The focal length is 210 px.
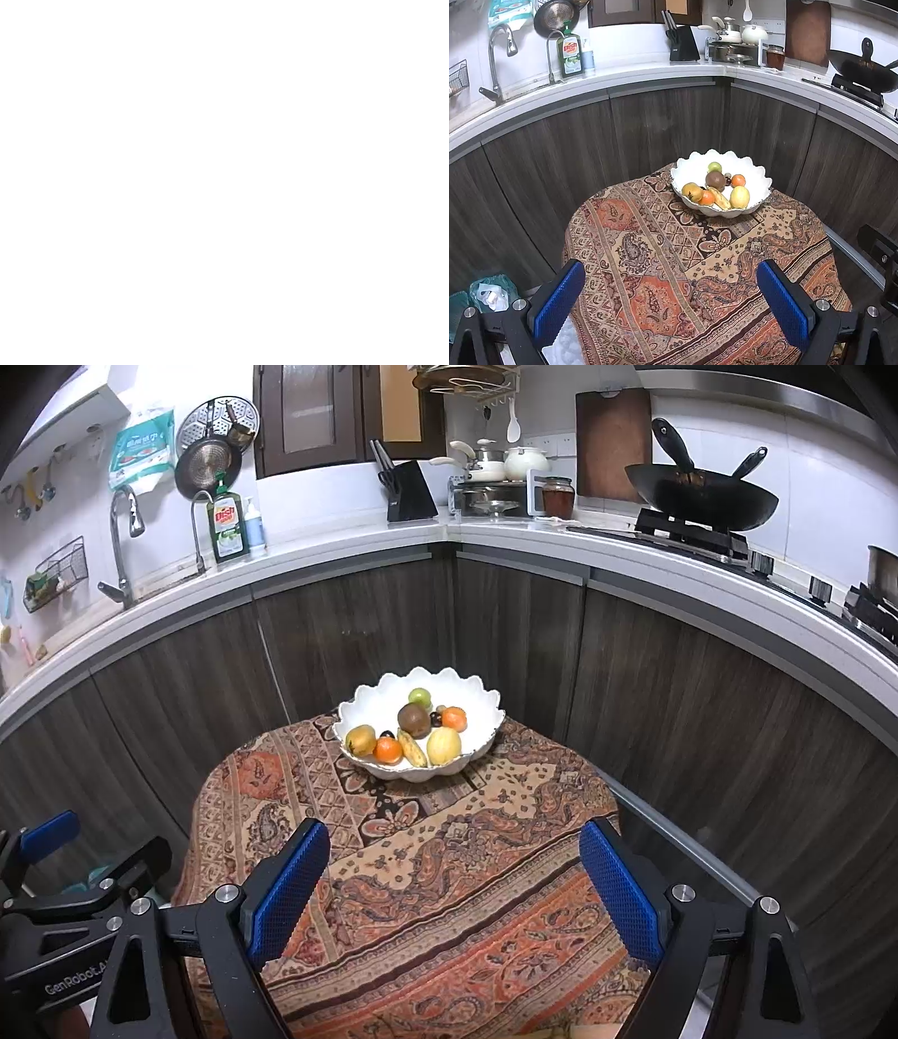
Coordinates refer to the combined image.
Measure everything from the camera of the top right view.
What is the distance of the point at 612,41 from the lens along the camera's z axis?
2.936 ft

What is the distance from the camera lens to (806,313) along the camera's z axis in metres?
0.057

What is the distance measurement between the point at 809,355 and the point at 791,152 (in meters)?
0.660

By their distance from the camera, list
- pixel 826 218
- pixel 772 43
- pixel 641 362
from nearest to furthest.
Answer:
pixel 641 362
pixel 826 218
pixel 772 43

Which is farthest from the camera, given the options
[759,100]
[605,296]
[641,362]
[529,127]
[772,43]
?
[772,43]

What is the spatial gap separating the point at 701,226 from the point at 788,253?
0.742 feet

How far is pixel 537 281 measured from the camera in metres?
0.696

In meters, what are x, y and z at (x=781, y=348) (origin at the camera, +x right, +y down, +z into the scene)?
(0.192, 0.283, 0.243)

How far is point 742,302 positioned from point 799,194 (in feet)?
1.446

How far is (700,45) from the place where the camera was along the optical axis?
3.691 feet

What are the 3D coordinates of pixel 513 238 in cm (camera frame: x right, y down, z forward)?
(-56.4, 18.2, 55.8)

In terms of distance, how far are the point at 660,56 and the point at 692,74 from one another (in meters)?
0.615

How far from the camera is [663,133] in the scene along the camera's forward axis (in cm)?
71.2

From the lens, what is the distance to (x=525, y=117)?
43.7 cm

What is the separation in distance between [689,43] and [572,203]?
3.417ft

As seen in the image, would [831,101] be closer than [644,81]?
Yes

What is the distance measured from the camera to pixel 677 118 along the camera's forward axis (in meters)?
0.713

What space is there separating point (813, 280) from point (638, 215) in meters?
0.459

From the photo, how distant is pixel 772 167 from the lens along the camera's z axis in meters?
0.672

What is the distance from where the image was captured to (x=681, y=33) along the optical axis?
960 millimetres

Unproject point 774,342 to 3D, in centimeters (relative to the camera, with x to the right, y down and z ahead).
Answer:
(18.0, 27.4, 25.6)

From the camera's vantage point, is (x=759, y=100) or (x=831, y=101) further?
(x=759, y=100)

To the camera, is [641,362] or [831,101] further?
[831,101]
